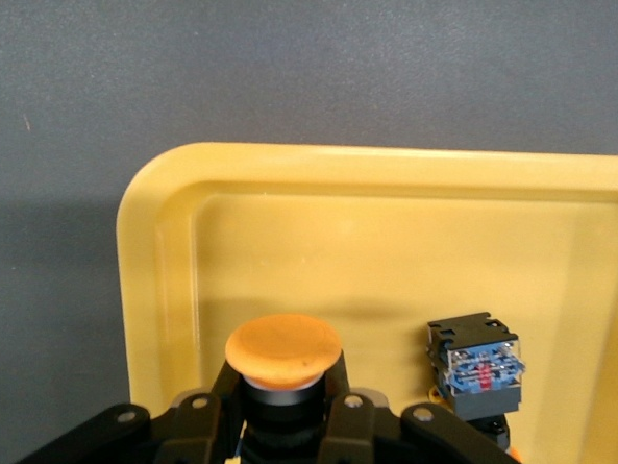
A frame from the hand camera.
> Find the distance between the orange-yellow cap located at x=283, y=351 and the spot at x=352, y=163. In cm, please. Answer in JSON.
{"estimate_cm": 7.8}
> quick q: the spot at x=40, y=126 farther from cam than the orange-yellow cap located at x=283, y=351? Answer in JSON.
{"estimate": true}
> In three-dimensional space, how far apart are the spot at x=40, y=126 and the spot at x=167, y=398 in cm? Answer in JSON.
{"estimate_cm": 13.4}
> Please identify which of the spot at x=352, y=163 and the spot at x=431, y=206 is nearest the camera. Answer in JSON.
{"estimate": "spot at x=352, y=163"}
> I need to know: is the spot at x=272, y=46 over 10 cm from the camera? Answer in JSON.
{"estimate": true}
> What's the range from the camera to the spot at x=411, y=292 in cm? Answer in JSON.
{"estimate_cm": 20.5}
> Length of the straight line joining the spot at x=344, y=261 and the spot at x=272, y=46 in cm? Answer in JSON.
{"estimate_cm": 10.3}
